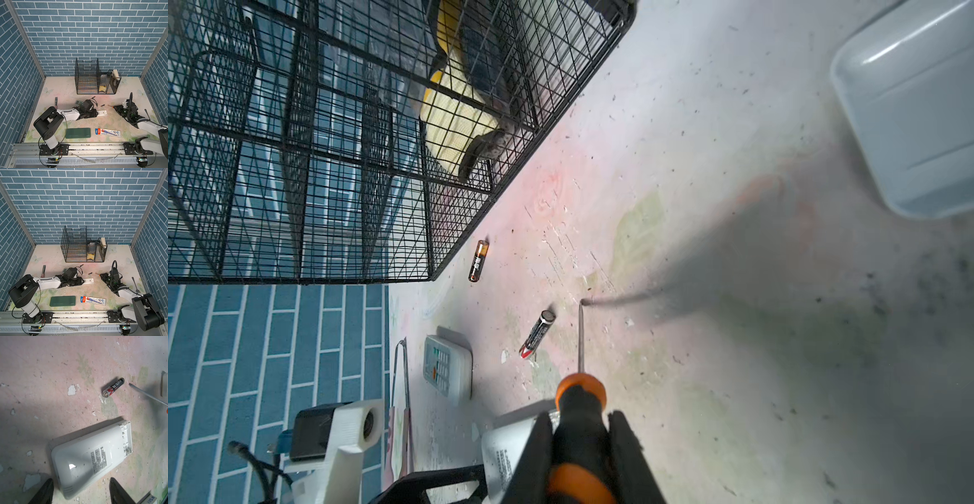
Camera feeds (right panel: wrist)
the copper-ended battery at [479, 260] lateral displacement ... left: 10.0 cm
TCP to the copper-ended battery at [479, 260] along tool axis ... 20.4 cm
